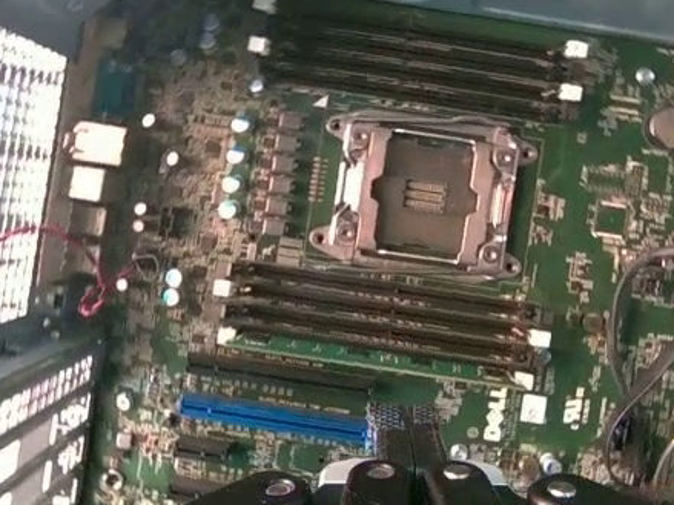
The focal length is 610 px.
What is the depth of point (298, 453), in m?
0.295
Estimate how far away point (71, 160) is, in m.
0.268
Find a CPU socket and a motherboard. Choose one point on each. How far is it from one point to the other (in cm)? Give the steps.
CPU socket: pixel (426, 186), depth ≈ 29.5 cm
Motherboard: pixel (390, 204), depth ≈ 29.4 cm
Gap in the image plane ≈ 1.9 cm
Depth gap = 29.5 - 29.4 = 0.1 cm
Distance = √(gap in the image plane² + depth gap²) = √(1.9² + 0.1²) = 1.9 cm
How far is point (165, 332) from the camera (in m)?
0.296
